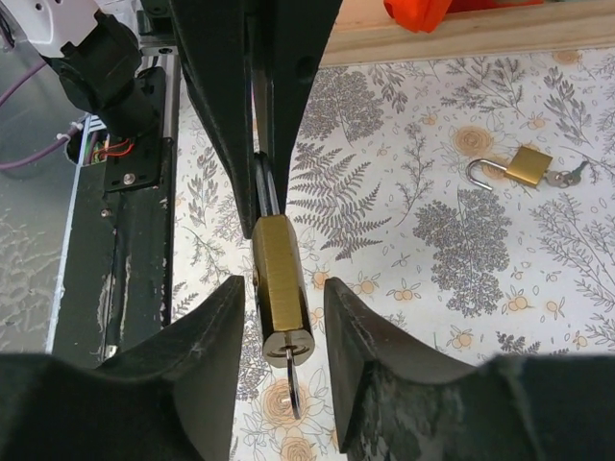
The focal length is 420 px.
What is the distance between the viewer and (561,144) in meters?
0.433

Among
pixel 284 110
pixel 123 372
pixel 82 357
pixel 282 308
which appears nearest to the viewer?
pixel 123 372

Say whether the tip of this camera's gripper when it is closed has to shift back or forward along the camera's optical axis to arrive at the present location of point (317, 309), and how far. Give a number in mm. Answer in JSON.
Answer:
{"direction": "forward", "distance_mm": 242}

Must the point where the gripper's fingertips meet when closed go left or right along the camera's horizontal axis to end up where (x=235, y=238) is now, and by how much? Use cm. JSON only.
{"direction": "left", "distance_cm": 6.8}

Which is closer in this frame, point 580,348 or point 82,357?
point 580,348

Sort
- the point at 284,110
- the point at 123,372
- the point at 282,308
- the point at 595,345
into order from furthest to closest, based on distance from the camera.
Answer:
the point at 595,345
the point at 284,110
the point at 282,308
the point at 123,372

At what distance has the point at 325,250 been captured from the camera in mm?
418

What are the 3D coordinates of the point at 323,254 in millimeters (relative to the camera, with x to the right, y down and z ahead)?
(15, 24, 417)

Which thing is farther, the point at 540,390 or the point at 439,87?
the point at 439,87

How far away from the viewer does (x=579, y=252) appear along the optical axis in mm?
381

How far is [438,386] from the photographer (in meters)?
0.042

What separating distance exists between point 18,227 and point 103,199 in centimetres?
11.4

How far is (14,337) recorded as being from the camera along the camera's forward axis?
1.377ft

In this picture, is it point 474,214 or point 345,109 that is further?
point 345,109

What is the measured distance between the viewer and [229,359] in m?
0.113

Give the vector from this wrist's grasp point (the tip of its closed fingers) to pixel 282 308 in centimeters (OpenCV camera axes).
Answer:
(0.1, 0.3, -2.9)

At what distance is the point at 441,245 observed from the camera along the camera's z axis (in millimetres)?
403

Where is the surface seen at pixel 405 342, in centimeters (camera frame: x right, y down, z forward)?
(2.1, 2.4, 8.9)

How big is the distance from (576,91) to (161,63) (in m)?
0.519

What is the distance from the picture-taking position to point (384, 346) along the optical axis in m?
0.085

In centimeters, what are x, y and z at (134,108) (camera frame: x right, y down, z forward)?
(-20.6, -14.6, 48.3)

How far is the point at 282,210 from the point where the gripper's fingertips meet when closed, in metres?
0.038

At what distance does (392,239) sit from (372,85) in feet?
0.675

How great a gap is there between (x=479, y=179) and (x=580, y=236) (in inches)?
4.07

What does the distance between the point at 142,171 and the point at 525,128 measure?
16.95 inches

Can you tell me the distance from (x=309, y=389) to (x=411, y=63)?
0.395 meters

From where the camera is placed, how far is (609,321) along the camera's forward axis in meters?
0.352
